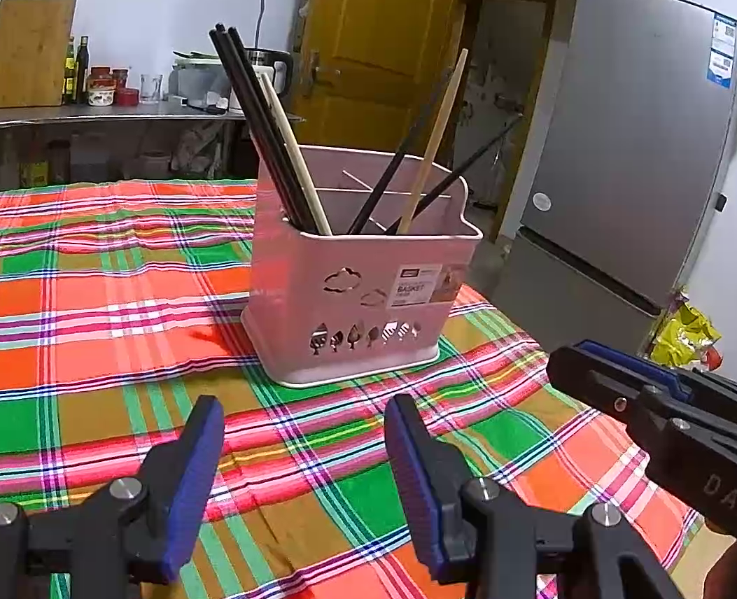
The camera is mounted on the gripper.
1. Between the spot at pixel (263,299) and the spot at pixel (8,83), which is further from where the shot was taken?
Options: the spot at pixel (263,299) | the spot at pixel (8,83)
the spot at pixel (8,83)
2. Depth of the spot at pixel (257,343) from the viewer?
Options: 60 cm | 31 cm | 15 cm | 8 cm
31 cm
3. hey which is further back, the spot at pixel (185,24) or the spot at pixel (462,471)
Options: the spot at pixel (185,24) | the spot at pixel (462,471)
the spot at pixel (185,24)
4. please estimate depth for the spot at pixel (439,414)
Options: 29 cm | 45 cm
29 cm
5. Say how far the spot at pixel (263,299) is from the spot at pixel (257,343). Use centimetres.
3 cm
